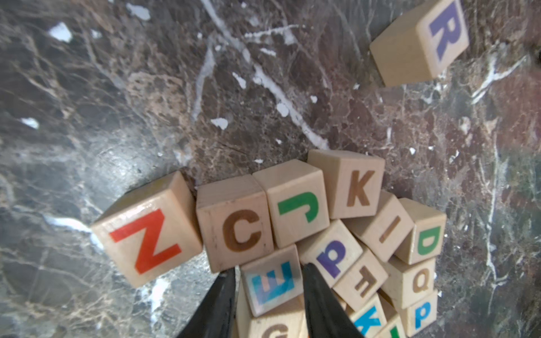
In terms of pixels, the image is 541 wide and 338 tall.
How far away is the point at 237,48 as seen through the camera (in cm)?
9.6

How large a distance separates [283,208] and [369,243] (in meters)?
0.060

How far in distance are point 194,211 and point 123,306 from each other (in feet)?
0.229

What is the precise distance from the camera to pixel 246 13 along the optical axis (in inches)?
3.70

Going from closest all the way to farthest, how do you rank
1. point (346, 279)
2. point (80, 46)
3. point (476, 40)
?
point (80, 46) < point (346, 279) < point (476, 40)

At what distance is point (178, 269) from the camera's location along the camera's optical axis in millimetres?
109

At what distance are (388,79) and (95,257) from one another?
0.626 ft

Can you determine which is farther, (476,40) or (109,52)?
(476,40)

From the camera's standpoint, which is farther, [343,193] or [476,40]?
[476,40]

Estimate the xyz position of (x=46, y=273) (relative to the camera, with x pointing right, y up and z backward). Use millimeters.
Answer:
(-104, -49, -90)

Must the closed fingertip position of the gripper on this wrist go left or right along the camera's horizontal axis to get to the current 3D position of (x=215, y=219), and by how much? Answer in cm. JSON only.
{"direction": "left", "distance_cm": 2.1}

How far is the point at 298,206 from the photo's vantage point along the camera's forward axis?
89 millimetres

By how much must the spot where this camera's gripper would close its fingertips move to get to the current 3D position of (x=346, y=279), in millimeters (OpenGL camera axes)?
(46, -11, -13)

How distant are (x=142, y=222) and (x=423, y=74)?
150 mm

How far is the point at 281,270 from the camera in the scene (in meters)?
0.093

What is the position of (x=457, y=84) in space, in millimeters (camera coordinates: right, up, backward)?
(149, 58, -147)

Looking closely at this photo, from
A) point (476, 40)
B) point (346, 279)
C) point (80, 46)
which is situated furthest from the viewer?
point (476, 40)

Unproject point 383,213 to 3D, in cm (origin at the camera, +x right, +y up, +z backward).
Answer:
(6.6, -2.6, -10.6)

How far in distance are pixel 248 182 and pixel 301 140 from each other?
43 mm

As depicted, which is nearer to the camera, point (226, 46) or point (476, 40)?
point (226, 46)

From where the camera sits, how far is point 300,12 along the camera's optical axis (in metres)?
0.102

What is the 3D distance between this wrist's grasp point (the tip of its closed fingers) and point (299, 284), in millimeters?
19

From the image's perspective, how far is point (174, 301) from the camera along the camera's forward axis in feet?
0.367

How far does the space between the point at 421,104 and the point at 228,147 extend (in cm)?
14.4

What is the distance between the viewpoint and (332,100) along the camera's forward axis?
11.7 centimetres

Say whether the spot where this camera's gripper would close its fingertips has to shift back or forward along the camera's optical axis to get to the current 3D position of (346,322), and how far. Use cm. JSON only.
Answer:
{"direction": "back", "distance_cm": 3.6}

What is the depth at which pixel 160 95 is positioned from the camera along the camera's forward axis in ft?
0.294
